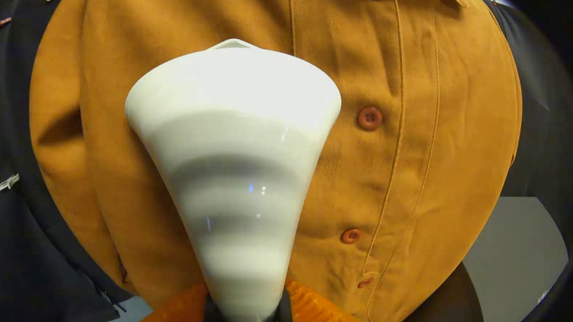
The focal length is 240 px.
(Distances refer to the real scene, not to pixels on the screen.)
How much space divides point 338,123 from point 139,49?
0.118 meters

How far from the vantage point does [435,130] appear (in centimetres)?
13.7

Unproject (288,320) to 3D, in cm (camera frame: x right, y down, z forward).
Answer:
(0.4, 8.1, 8.3)

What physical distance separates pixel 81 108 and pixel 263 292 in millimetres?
162

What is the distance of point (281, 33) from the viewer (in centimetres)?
10.5

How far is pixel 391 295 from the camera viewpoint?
201 mm

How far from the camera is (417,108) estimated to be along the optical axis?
12.8 centimetres

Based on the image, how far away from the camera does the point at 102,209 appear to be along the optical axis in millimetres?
128

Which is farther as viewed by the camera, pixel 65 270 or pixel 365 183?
pixel 65 270

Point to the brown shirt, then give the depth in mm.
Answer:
(431, 152), 143 mm

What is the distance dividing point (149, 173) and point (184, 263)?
82mm

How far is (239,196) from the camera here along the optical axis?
3.60 inches

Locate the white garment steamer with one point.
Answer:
[234, 166]

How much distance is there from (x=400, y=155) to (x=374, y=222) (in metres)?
0.058

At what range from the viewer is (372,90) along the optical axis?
0.119m

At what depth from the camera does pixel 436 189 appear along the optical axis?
15.7 cm

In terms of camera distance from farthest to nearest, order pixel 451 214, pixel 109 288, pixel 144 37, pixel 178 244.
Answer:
pixel 109 288
pixel 451 214
pixel 178 244
pixel 144 37

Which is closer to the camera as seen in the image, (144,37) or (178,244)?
(144,37)

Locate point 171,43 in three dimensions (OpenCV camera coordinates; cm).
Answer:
(-5.5, -7.2, 9.8)
